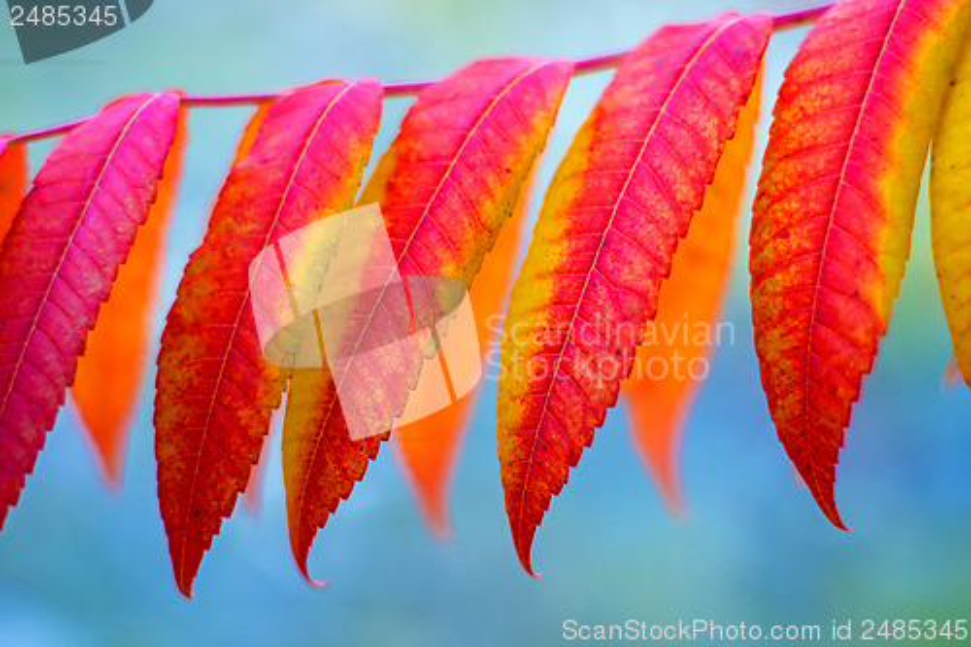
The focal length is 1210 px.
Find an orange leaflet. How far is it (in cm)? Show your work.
Position in the image: (612, 247)
Opposite edges: (519, 558), (713, 18)
Apparent span = sqrt((713 - 519)**2 + (558 - 18)**2) = 574 px
Actual span ~ 9.0 cm
Distance = focal length * actual span / apparent span = 1210 * 9.0 / 574 = 19.0 cm
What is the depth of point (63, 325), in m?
0.21
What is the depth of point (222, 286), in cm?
20.4
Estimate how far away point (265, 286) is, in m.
0.20
